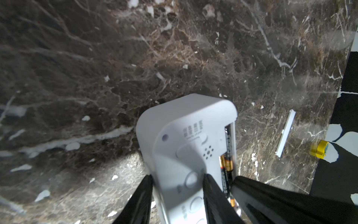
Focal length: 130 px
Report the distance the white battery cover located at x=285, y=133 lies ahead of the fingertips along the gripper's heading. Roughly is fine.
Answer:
About 15 cm.
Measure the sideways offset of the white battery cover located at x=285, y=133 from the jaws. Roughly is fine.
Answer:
24 cm to the right.
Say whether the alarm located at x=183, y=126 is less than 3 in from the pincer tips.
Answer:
Yes.
